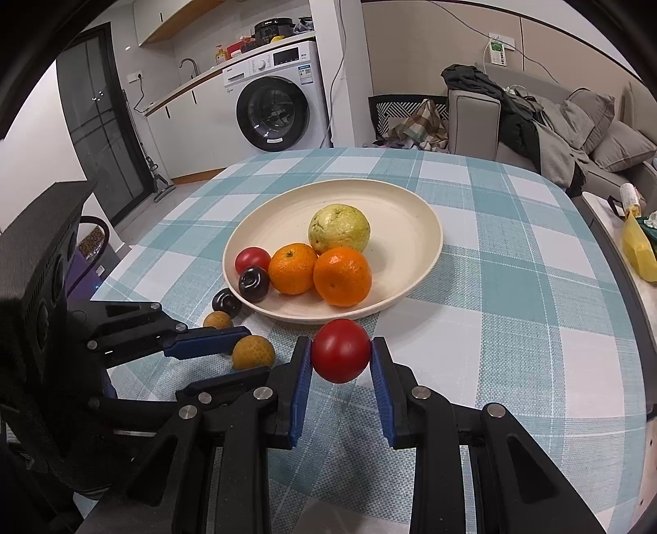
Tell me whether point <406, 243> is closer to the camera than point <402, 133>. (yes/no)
yes
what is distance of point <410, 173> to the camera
34.7 cm
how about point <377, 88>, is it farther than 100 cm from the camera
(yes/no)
yes
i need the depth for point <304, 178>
38.6 cm
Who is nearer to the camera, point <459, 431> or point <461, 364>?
point <459, 431>
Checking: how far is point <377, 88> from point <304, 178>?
250.2 cm
